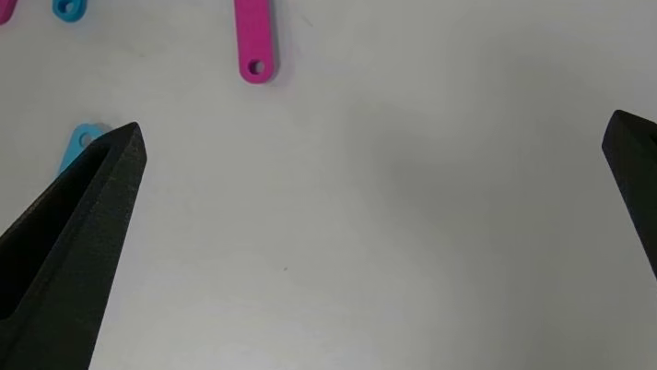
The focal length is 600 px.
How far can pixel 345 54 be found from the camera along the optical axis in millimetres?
353

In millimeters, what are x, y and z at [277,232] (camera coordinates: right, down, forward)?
(-29, 26, 340)

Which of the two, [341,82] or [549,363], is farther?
[341,82]

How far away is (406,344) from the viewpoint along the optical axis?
32.6cm

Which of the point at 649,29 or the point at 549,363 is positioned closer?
the point at 549,363

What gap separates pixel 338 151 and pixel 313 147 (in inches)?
0.58

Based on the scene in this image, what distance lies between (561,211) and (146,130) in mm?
242

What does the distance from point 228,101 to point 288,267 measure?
103 mm

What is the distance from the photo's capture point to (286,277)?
1.103 feet

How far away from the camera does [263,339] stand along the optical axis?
1.089ft

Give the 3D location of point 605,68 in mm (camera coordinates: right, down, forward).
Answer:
(160, -67, 342)

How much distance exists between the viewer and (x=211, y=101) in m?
0.35

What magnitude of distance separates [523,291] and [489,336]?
0.03m

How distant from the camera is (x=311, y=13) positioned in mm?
359

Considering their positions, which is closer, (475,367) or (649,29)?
(475,367)

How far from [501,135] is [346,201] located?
0.10 meters

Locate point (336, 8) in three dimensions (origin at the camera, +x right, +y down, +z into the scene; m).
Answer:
(0.005, -0.106, 0.358)

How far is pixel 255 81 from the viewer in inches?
13.48

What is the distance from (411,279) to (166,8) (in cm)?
21.9

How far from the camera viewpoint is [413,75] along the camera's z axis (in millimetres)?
349

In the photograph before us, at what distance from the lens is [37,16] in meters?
0.37
